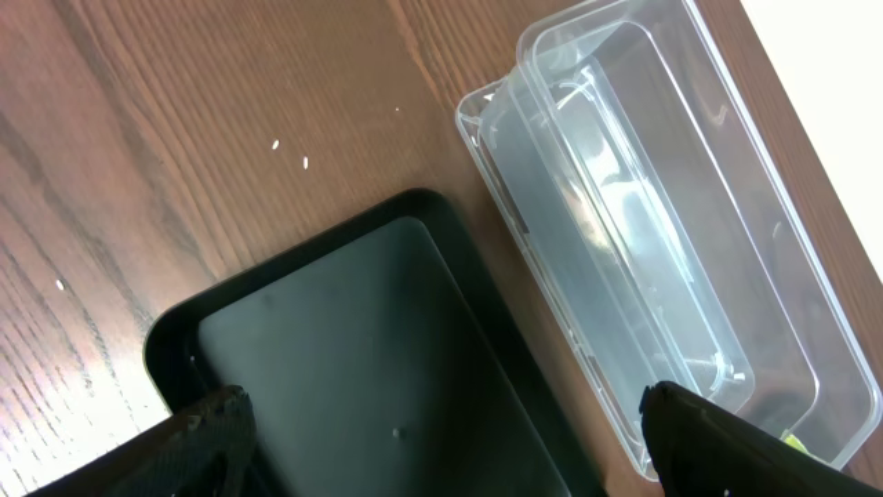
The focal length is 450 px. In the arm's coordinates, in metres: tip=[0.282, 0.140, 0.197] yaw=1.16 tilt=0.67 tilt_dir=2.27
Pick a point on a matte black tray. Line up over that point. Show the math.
Matte black tray: pixel (360, 332)
Going straight down, the gripper lands at: (337, 341)
Gap right in the image ~ 0.015 m
Gap up in the image ~ 0.006 m
Image right, in the arm's axes = (cos(yaw), sin(yaw)) = (cos(1.16), sin(1.16)) = (0.399, 0.917)
Image up, in the arm's axes = (-sin(yaw), cos(yaw)) = (-0.917, 0.399)
Move = gap right * image right + gap up * image up = 0.015 * (0.399, 0.917) + 0.006 * (-0.917, 0.399) = (0.000, 0.016) m
Goal = tip + move = (0.282, 0.140) + (0.000, 0.016) = (0.282, 0.156) m
Length of the move = sqrt(0.000**2 + 0.016**2) = 0.016 m
Lined up before the move (within 0.02 m)? 0.016 < 0.02, so yes
